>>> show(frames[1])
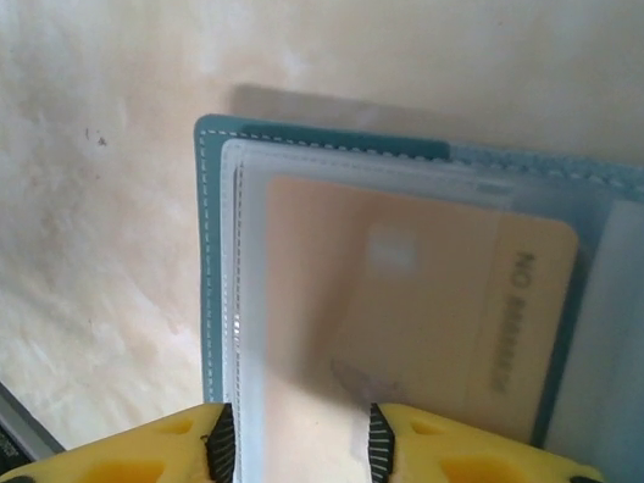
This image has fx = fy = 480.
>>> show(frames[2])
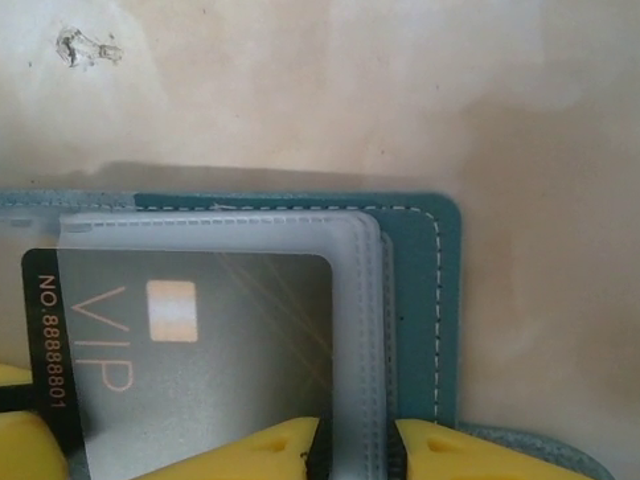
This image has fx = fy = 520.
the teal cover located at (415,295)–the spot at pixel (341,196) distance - 21 mm
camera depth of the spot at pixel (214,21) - 92 mm
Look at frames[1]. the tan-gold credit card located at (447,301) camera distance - 80 mm
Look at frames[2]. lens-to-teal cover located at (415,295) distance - 87 mm
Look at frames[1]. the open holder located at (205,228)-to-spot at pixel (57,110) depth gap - 57 mm
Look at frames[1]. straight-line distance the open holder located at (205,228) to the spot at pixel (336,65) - 48 mm
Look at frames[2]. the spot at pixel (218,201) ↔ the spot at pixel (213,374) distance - 31 mm
